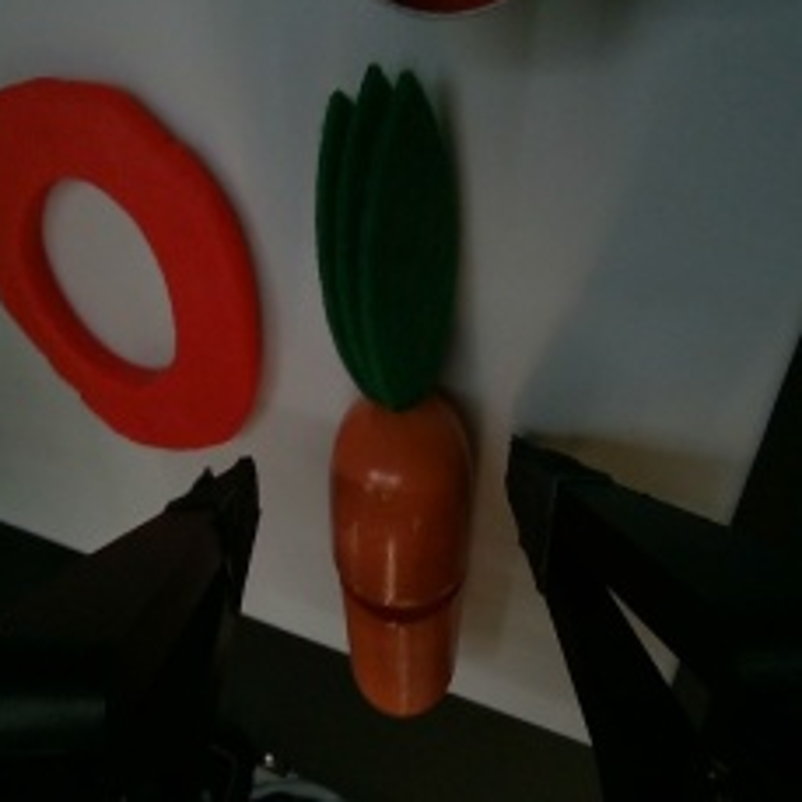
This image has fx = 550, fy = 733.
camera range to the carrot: 137 mm
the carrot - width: 35 mm
